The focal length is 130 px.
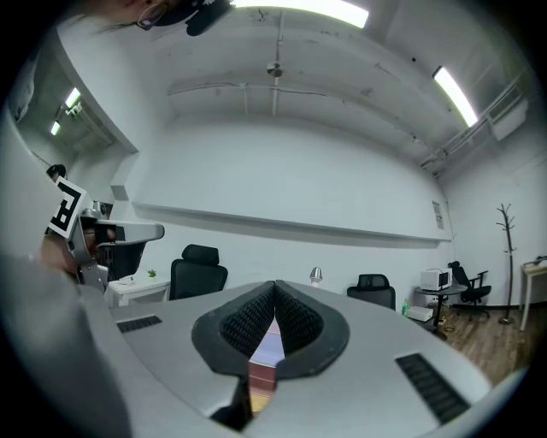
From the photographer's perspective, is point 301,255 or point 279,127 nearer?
point 301,255

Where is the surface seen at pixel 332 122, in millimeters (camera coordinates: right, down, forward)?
(947, -1523, 1697)

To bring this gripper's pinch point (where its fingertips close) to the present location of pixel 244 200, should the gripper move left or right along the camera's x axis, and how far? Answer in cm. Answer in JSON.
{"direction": "left", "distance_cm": 28.9}

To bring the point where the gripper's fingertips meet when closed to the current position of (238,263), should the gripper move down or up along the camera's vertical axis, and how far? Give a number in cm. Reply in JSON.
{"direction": "down", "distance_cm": 39.6}

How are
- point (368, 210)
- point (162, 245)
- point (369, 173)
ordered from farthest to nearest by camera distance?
point (369, 173)
point (368, 210)
point (162, 245)

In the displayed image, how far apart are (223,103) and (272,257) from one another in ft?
7.52

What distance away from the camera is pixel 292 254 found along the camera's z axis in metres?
1.26

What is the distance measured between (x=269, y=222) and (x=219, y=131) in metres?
1.45

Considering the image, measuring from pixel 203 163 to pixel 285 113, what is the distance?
1446 millimetres

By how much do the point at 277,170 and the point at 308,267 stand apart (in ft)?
3.53

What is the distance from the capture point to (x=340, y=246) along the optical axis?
4.329 feet

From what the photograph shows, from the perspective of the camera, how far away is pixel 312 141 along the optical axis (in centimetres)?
156.8

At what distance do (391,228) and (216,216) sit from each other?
2.11 m

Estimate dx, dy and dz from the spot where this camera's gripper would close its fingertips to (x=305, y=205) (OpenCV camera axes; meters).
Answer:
(0.322, -0.167, 1.163)

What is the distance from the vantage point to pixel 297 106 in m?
1.55

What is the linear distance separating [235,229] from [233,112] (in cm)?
184.2

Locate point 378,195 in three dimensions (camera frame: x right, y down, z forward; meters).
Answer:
(1.369, -0.284, 1.412)

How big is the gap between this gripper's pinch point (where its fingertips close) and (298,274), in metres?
1.24

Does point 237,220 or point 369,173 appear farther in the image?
point 369,173

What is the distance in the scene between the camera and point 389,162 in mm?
1649

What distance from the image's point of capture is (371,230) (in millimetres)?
1253

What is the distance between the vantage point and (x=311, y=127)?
65.52 inches

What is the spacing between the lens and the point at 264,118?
1646 mm

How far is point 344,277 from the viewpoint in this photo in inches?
47.87

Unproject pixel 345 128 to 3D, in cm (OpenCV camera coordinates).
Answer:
(119.5, -147.7, 173.8)

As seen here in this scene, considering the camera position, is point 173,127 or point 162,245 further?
point 173,127

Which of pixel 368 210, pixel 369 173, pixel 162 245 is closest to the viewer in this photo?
pixel 162 245
